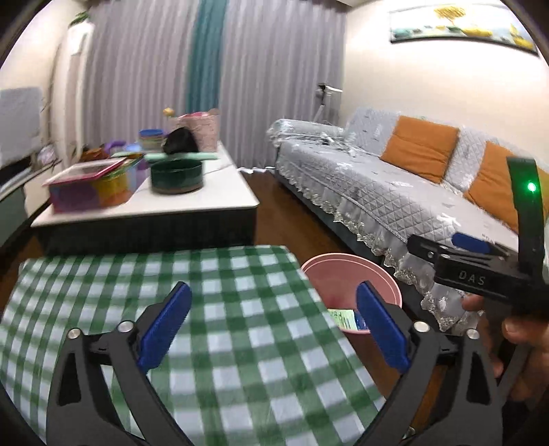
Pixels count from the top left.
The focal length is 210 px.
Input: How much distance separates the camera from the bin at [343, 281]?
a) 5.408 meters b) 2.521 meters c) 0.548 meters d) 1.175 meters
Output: c)
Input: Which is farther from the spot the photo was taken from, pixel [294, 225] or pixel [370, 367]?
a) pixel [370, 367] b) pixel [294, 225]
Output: b)
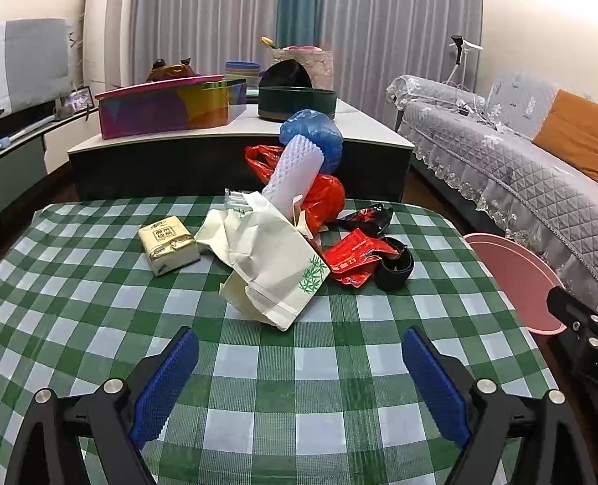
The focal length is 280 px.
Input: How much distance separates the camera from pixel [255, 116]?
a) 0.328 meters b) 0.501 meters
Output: b)
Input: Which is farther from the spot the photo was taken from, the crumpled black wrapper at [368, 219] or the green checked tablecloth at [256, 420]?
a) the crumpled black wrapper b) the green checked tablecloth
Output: a)
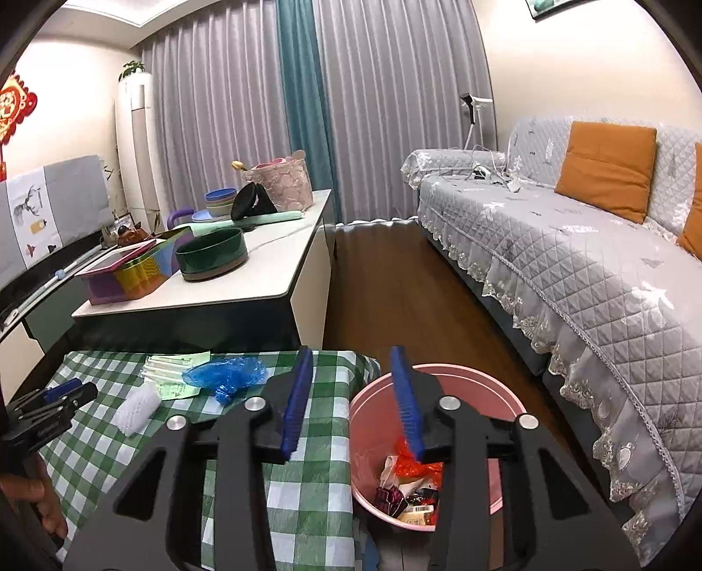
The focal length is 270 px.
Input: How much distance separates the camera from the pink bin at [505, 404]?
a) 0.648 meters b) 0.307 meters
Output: b)
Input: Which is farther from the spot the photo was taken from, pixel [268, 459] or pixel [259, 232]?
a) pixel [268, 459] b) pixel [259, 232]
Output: b)
